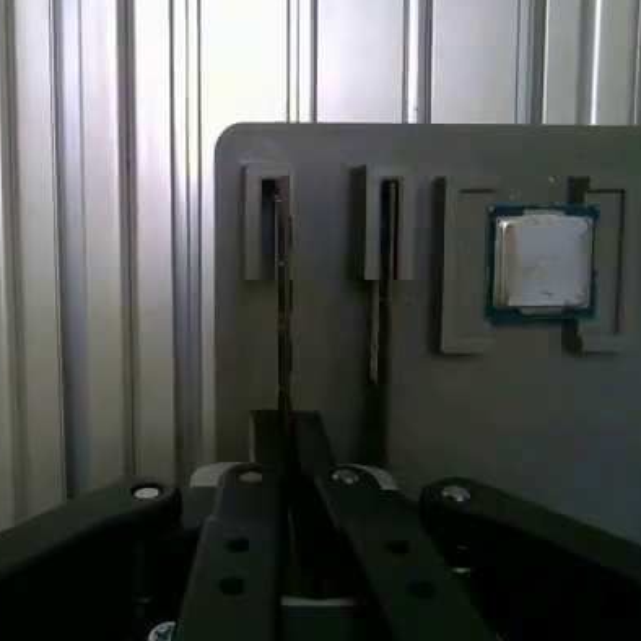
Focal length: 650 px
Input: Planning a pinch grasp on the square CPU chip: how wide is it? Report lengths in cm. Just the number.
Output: 3.4
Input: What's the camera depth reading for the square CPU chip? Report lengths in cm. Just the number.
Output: 20.2
